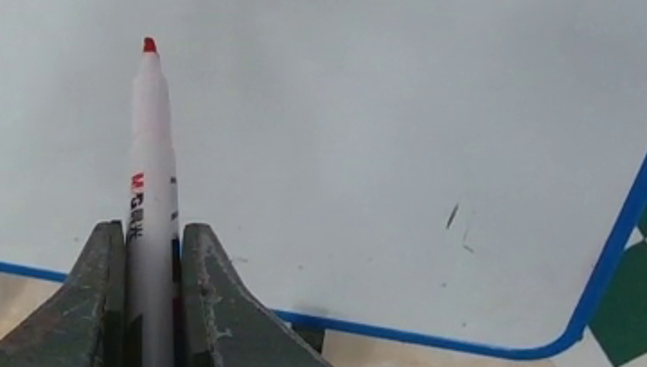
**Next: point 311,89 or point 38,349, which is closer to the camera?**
point 38,349

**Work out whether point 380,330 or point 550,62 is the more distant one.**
point 380,330

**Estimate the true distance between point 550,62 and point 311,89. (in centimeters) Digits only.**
6.7

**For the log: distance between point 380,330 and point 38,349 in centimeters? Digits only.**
23.9

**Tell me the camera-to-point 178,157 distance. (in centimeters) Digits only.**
26.5

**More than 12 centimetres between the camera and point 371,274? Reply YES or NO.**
YES.

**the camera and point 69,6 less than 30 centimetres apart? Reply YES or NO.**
YES.

